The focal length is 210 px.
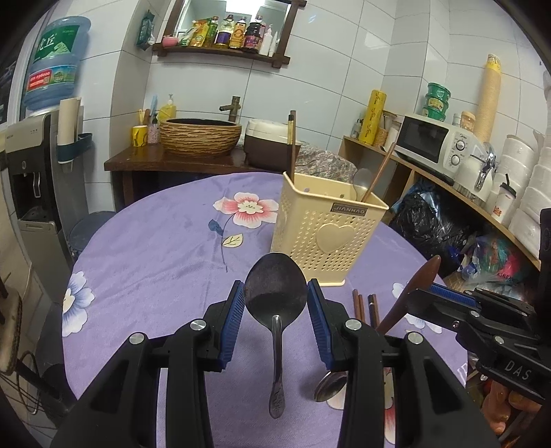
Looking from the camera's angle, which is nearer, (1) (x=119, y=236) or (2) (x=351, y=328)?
(2) (x=351, y=328)

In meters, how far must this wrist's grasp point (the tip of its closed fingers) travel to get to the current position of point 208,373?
0.14

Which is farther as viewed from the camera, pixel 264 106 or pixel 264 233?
pixel 264 106

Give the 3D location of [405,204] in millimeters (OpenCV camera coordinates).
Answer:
(550, -116, 775)

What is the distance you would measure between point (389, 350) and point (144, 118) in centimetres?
128.5

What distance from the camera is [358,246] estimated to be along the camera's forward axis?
0.29 metres

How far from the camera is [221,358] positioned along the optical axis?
2.57 inches

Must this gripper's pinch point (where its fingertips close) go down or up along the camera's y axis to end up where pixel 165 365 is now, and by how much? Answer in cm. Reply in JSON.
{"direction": "down", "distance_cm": 1.7}

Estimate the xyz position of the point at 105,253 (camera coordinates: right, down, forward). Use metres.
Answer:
(-0.281, 0.037, 0.262)

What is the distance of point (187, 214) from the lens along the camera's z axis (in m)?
0.41

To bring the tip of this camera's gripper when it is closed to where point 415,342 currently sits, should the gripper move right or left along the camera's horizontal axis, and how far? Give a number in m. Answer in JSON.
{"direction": "right", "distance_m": 0.053}

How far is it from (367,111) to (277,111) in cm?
55.3

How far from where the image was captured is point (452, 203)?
646mm

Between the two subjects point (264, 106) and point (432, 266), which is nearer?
point (432, 266)

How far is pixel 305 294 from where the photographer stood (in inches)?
4.47

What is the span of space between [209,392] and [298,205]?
8.81 inches

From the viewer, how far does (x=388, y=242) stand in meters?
0.50

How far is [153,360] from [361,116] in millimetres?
1568

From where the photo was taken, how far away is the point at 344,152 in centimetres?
133.2

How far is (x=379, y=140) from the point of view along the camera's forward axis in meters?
1.08

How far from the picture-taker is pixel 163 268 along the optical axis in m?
0.28

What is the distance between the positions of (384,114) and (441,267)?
3.081 ft

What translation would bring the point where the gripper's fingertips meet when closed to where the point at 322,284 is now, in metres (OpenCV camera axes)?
(0.075, 0.050, 0.197)

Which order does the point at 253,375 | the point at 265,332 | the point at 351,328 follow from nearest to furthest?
the point at 351,328
the point at 253,375
the point at 265,332

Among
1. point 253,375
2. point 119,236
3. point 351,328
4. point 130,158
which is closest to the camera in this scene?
point 351,328

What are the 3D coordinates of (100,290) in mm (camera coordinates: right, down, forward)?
(-243, 81, 208)

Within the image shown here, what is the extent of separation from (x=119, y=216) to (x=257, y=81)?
1050 mm
